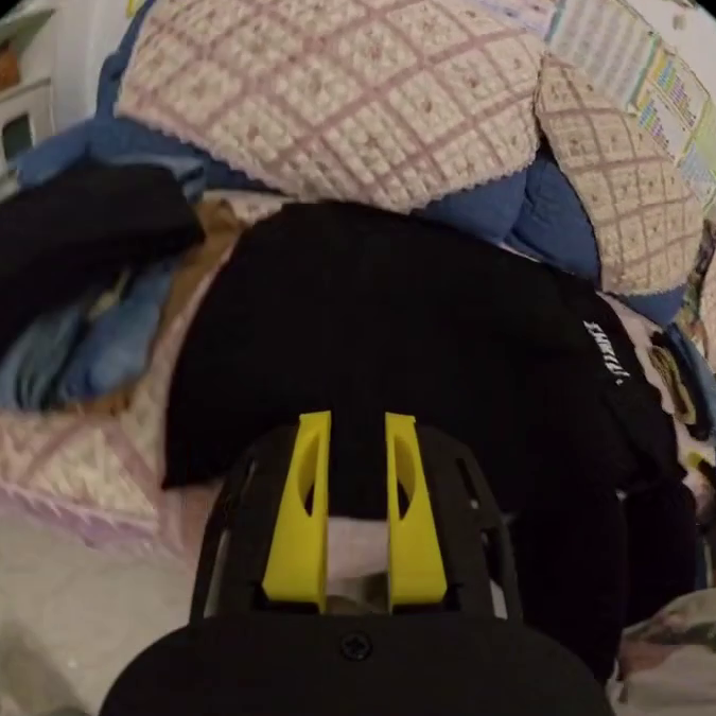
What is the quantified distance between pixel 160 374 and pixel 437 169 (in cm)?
82.0

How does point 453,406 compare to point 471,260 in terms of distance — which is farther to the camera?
point 471,260

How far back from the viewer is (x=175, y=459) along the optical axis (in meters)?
0.317

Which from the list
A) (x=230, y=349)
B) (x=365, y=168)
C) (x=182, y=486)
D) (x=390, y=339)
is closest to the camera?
(x=182, y=486)

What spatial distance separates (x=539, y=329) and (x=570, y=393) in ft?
0.588

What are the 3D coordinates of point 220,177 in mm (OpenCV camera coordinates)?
(-355, -490, 680)

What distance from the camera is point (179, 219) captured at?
367mm

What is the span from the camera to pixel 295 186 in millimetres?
739

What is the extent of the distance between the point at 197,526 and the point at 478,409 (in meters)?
0.460

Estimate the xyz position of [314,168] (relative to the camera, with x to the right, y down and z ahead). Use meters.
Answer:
(-0.111, -0.501, 0.709)

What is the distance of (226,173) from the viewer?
2.206ft

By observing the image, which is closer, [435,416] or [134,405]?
[134,405]

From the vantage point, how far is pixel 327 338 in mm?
475

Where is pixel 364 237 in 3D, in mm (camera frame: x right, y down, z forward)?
(14, -281, 674)

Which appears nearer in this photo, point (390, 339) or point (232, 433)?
point (232, 433)

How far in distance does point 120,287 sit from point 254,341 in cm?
22.7

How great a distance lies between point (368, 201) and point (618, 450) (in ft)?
2.952

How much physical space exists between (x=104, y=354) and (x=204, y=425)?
0.540 feet

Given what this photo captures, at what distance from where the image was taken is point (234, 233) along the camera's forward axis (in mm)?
592

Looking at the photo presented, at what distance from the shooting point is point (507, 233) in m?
0.982

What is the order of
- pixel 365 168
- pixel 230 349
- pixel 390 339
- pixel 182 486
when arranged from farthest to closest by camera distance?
1. pixel 365 168
2. pixel 390 339
3. pixel 230 349
4. pixel 182 486

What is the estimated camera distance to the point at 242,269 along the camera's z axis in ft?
1.724

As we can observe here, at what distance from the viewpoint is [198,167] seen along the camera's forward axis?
18.06 inches
